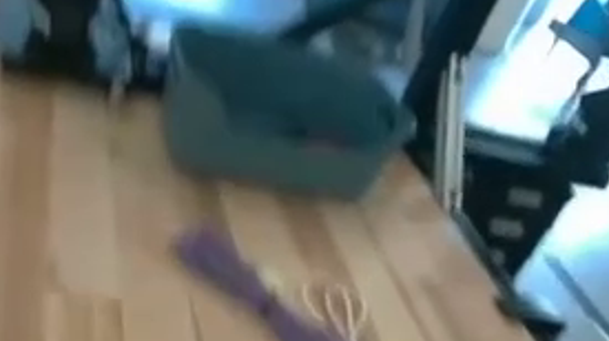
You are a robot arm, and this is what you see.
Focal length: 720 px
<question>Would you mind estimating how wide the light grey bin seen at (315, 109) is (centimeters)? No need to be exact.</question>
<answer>20 centimeters</answer>
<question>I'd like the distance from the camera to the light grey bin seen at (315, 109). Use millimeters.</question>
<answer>689 millimeters</answer>
